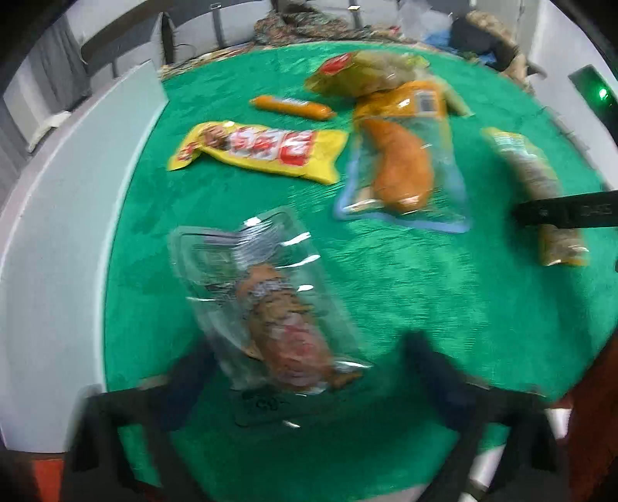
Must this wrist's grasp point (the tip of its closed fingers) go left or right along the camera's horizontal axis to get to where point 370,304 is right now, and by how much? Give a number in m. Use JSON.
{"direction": "right", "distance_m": 0.032}

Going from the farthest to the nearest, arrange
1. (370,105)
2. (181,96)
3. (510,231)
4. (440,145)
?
(181,96) → (370,105) → (440,145) → (510,231)

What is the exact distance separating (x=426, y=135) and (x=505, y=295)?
0.450 ft

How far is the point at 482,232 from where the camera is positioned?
137mm

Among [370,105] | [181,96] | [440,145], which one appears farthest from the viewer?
[181,96]

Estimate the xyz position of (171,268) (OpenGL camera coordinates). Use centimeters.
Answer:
(-9.5, -0.3, -14.1)

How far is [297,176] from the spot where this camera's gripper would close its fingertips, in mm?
105

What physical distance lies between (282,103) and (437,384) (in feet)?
0.856

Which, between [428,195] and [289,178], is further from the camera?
[289,178]

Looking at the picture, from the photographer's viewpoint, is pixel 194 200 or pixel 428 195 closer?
pixel 428 195

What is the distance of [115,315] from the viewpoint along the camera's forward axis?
128 mm

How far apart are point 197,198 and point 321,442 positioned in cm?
18.3

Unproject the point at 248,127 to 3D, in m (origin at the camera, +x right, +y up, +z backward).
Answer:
(-0.054, 0.118, -0.175)

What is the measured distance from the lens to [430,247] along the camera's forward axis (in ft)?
0.442

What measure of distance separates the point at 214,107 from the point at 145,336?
0.280 m

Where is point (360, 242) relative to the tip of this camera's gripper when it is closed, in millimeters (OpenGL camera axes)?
(29, 48, -9)

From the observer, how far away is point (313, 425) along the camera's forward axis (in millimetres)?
99

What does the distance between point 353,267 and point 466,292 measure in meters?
0.072

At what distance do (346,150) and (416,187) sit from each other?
7.3 centimetres

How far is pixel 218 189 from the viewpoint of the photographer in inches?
6.62

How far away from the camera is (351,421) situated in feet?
0.321

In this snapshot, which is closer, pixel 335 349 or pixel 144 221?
pixel 335 349

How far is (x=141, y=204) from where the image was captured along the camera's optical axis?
0.565 ft

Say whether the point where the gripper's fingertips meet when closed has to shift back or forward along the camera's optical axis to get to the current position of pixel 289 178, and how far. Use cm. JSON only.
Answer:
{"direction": "forward", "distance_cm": 3.5}

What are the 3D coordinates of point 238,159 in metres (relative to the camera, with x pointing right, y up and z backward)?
(-0.058, 0.084, -0.170)

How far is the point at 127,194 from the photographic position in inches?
7.20

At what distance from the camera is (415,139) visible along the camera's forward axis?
0.150 meters
